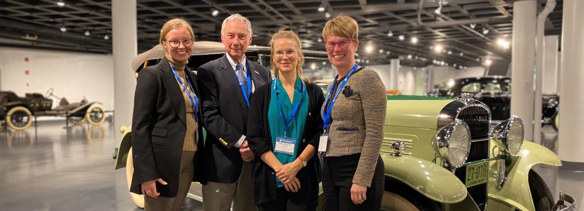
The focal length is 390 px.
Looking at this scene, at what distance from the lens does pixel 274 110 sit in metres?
1.97

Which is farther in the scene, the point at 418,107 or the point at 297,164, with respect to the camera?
the point at 418,107

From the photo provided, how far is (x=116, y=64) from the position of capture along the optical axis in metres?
7.23

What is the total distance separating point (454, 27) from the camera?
1283cm

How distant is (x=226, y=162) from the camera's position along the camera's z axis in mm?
2104

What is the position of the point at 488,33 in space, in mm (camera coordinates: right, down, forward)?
(7453, -2709, 14828)

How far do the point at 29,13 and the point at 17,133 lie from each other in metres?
3.52

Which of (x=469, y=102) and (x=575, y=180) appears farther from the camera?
(x=575, y=180)

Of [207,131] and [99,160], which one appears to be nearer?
[207,131]

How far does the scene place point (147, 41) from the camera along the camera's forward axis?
1625 centimetres

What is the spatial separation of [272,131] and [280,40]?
0.46 meters

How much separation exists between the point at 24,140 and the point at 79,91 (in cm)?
864

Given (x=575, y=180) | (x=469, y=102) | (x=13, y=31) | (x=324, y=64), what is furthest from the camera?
(x=13, y=31)

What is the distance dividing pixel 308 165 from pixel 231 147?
1.36ft

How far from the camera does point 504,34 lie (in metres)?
15.1

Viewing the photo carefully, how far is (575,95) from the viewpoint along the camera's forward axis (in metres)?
6.09

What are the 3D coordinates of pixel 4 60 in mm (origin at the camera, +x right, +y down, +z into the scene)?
(-11149, -1738, 15203)

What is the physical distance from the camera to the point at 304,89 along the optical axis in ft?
6.66

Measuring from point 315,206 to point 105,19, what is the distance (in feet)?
38.7

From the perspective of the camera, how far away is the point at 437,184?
2059 mm

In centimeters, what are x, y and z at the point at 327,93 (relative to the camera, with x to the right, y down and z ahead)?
(18, -6, 203)

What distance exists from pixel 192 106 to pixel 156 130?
233 mm

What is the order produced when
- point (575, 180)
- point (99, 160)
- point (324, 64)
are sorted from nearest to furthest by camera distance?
point (324, 64), point (575, 180), point (99, 160)
